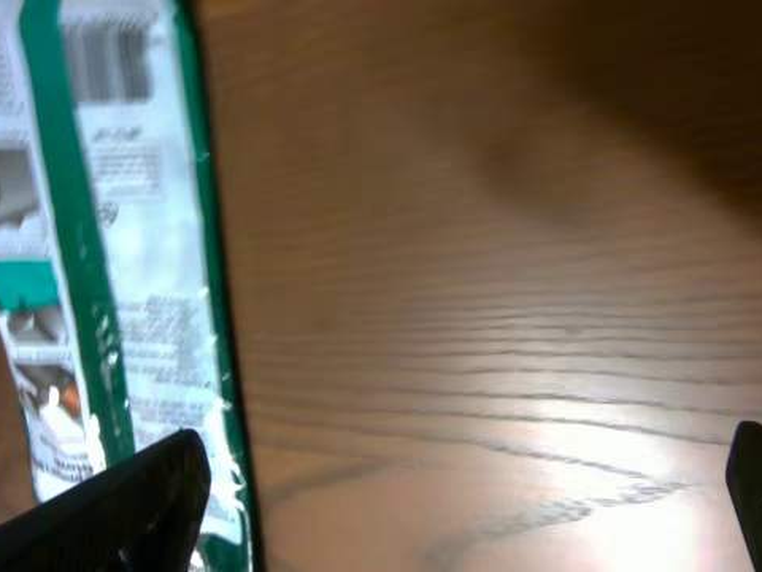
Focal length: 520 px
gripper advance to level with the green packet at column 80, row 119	141 mm.
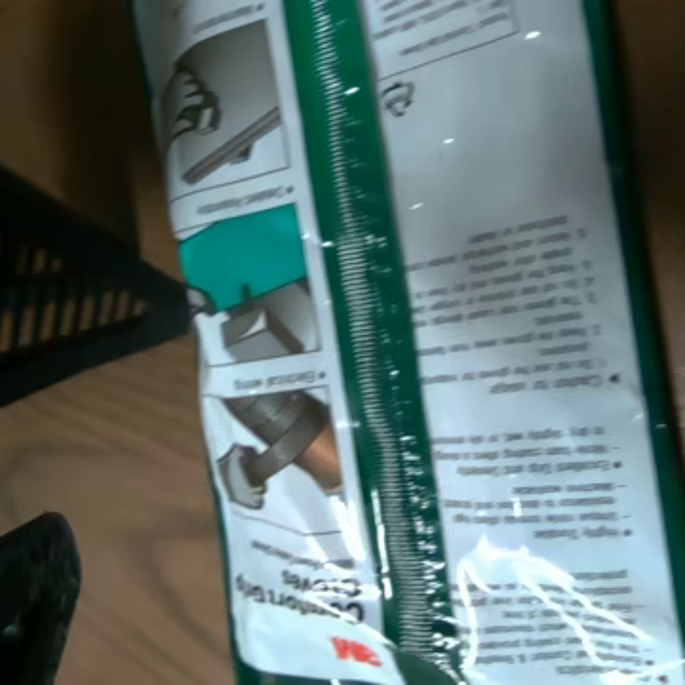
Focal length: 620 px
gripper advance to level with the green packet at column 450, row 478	50 mm.
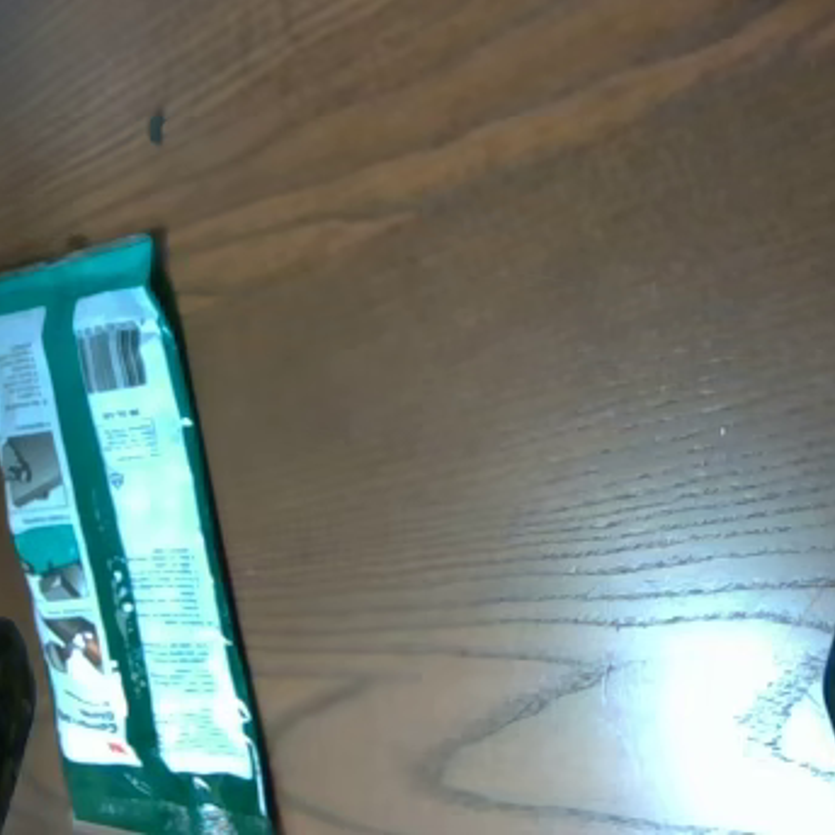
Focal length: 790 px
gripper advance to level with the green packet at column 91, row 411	269 mm.
